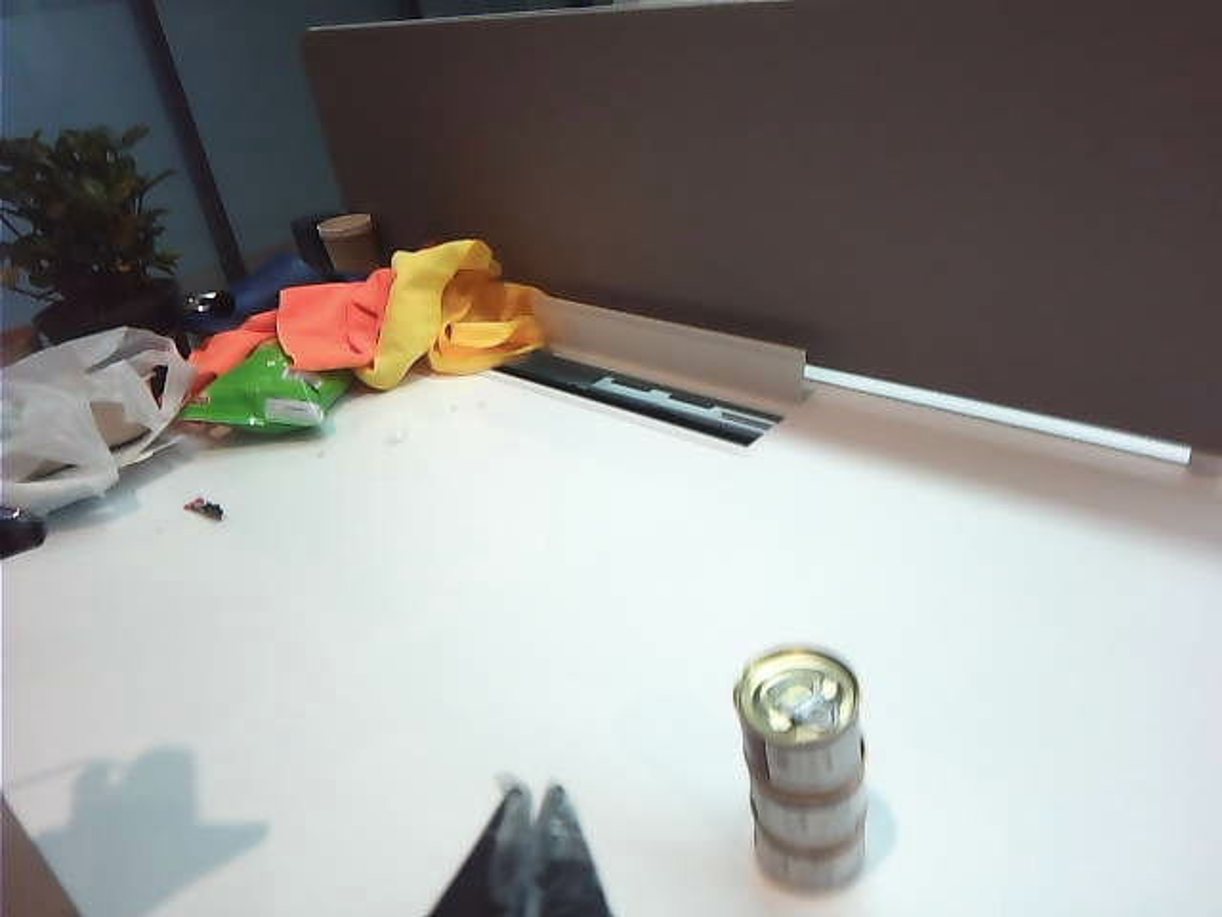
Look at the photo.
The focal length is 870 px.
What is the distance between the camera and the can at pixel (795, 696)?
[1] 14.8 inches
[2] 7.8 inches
[1]
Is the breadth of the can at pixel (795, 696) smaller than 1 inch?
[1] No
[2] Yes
[1]
